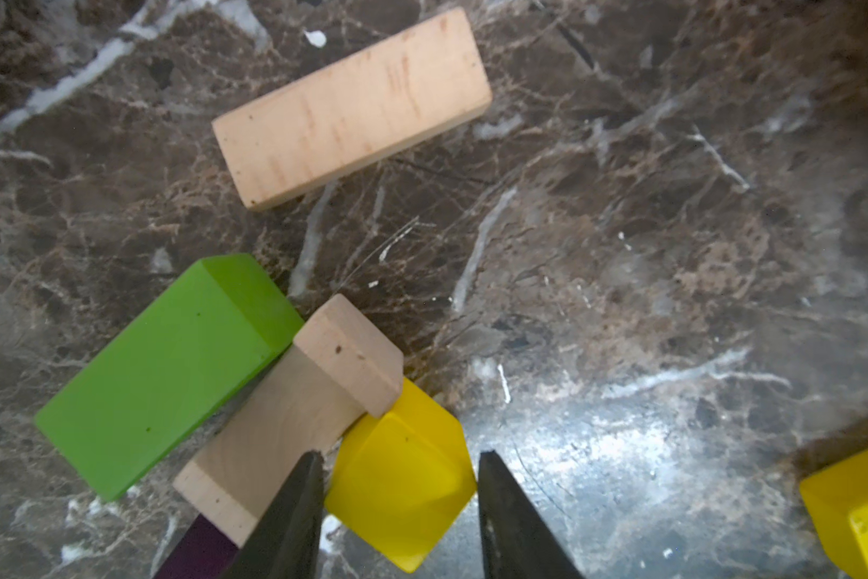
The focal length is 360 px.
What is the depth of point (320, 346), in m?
0.089
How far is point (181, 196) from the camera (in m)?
0.116
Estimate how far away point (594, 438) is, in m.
0.120
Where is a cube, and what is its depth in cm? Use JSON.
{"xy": [220, 325], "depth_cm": 8.9}
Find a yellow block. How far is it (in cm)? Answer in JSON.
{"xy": [401, 488], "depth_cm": 9.1}
